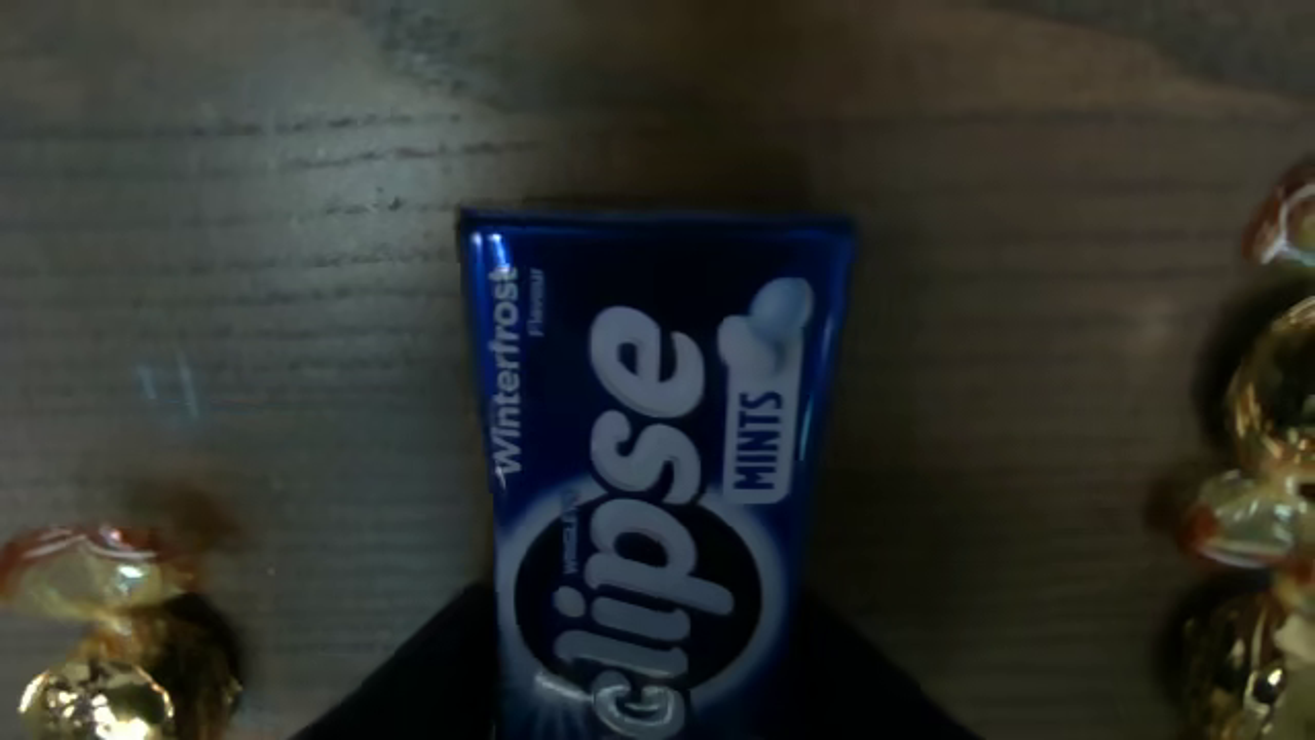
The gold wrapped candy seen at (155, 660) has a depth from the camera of 0.088 m.
